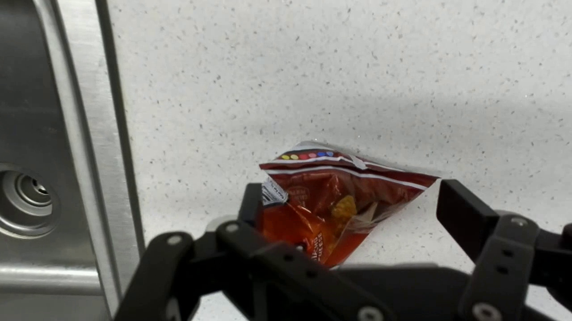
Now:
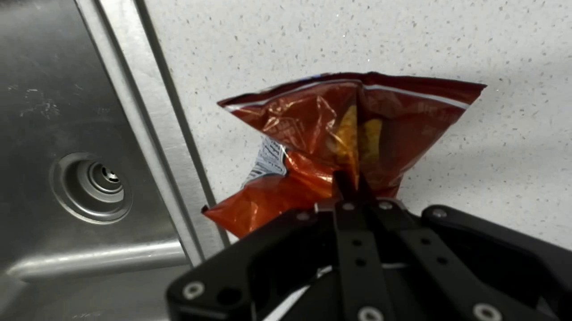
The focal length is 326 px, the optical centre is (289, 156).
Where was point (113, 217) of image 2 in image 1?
[33, 233]
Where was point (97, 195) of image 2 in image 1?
[21, 206]
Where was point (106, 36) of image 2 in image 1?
[69, 95]
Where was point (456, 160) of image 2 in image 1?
[369, 264]
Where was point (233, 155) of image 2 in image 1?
[171, 223]
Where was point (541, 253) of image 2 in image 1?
on the gripper
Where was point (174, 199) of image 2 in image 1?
[103, 250]
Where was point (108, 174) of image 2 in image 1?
[38, 185]
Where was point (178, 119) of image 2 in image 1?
[125, 182]
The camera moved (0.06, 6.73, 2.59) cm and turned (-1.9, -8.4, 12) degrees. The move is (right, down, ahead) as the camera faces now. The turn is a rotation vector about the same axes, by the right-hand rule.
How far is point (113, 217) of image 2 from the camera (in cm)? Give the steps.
Same point in image 1: (33, 233)
Lens distortion: small
Without the rotation = (33, 233) rotated by (1.9, 8.4, -12) degrees = (122, 257)
Parallax in y = 257 - 217 = 40 px
Pixels from centre = 257 - 156 = 101 px
Depth = (focal length * move down - pixels from centre * move ahead) / parallax = (326 * 6.73 - 101 * 2.59) / 40 = (2193.98 - 261.59) / 40 = 1932.39 / 40 = 48.3 cm
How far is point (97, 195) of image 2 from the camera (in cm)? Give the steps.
Same point in image 1: (21, 206)
Lens distortion: small
Without the rotation = (21, 206) rotated by (1.9, 8.4, -12) degrees = (107, 235)
Parallax in y = 235 - 195 = 40 px
Pixels from centre = 235 - 156 = 79 px
Depth = (focal length * move down - pixels from centre * move ahead) / parallax = (326 * 6.73 - 79 * 2.59) / 40 = (2193.98 - 204.61) / 40 = 1989.37 / 40 = 49.7 cm
